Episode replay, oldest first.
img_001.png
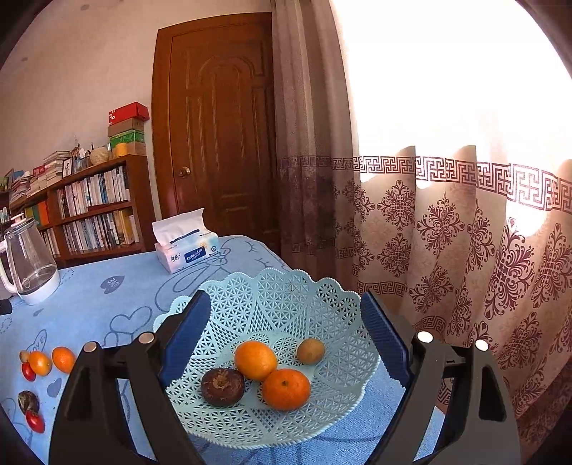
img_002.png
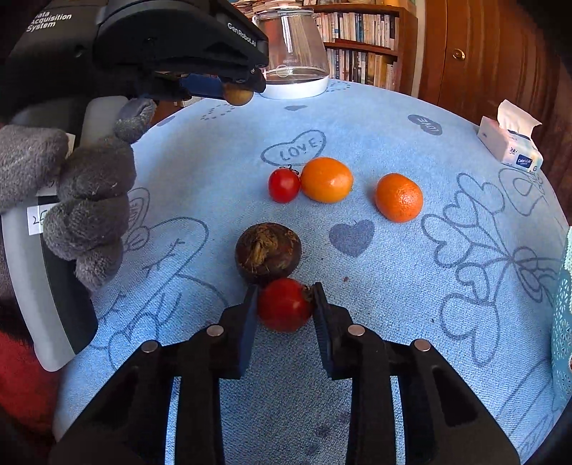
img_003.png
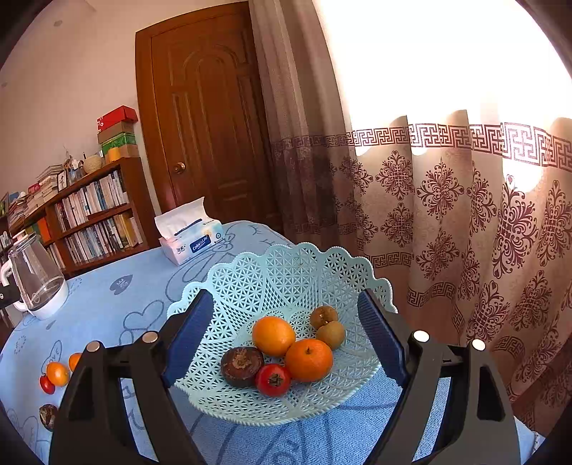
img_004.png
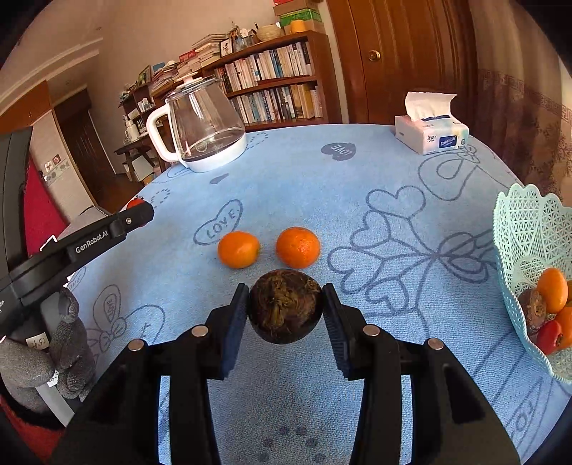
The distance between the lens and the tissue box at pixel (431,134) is 27 cm.
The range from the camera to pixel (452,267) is 15 cm.
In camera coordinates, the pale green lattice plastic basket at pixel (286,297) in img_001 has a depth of 27 cm.
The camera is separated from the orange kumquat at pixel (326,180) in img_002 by 16 cm.
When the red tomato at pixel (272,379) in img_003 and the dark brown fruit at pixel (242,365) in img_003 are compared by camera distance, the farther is the dark brown fruit.
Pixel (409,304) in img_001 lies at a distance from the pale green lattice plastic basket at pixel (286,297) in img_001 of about 36 cm.
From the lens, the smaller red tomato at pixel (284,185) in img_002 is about 16 cm away.
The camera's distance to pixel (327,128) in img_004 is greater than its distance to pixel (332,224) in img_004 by 21 cm.
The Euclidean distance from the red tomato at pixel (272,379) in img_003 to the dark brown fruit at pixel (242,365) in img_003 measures 4 cm.
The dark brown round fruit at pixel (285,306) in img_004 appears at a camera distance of 10 cm.
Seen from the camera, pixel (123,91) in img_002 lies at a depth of 7 cm.
